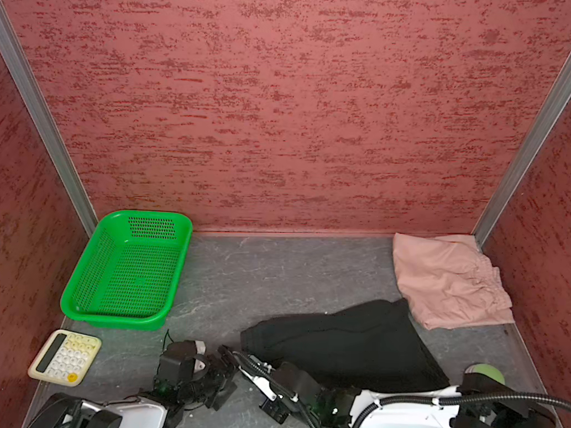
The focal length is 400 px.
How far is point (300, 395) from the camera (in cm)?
64.0
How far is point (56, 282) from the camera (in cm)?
105.9
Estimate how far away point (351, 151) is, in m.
1.036
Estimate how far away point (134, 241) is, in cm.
120.0
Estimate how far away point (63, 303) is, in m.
0.956
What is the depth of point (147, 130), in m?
0.996
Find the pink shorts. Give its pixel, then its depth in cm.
(444, 280), 108.7 cm
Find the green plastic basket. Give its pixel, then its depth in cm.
(129, 272), 113.6 cm
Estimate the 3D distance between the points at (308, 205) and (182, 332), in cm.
51.0
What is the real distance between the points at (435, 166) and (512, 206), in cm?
25.7
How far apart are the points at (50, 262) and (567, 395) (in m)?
1.279
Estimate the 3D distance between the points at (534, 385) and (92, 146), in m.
1.262
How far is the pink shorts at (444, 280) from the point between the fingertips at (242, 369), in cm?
59.9
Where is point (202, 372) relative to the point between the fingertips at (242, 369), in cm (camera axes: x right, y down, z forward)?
-7.4, -1.7, -9.7
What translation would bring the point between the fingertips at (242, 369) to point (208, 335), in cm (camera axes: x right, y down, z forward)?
-9.4, -6.1, 10.8
